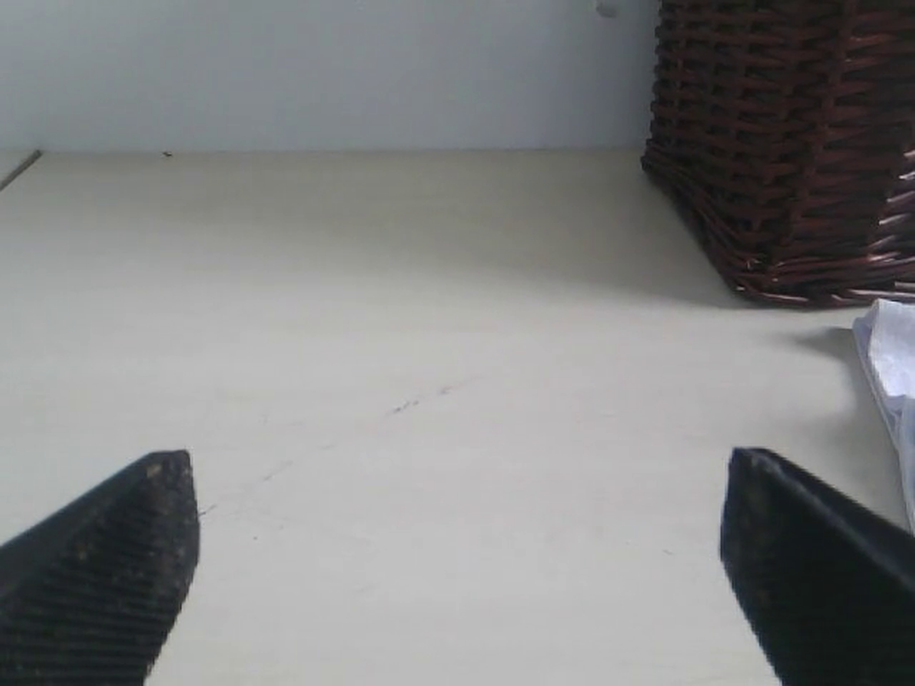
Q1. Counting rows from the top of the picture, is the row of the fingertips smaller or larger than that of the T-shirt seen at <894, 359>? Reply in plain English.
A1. The row number is larger for the fingertips.

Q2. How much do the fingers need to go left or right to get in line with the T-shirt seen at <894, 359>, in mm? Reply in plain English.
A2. To line the gripper up with the T-shirt seen at <894, 359>, it needs to move 247 mm right.

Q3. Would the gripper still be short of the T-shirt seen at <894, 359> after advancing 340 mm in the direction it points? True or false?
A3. False.

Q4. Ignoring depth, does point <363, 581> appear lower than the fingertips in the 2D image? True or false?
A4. True.

